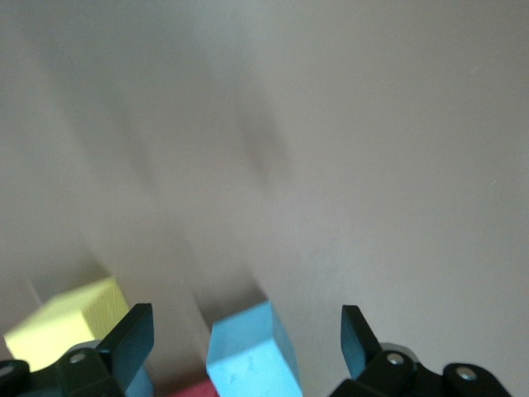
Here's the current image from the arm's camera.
(1) Fingertips to the block at x=250, y=363, what's the distance? Measure in cm. Reply in plain English.
Solution: Around 9.0 centimeters, I'd say.
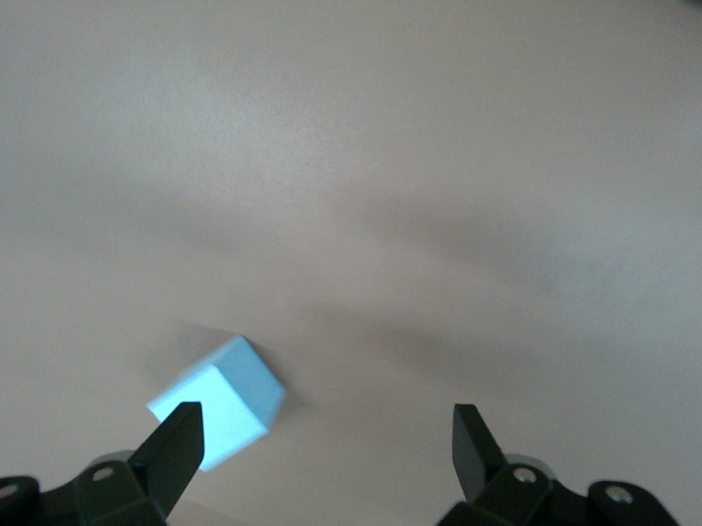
(2) Fingertips to the light blue block, what's the distance? Measure in cm. Reply in plain English.
Solution: Around 14.5 centimeters, I'd say.
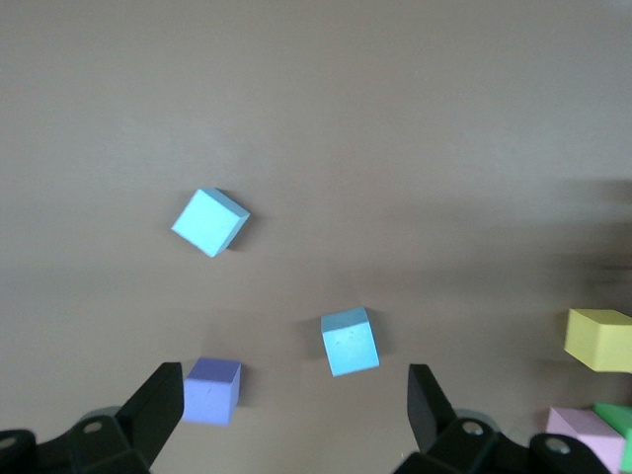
(3) Fingertips to the block at x=211, y=219, what's the distance? Measure in cm. Reply in plain English.
Solution: Around 32.2 centimeters, I'd say.
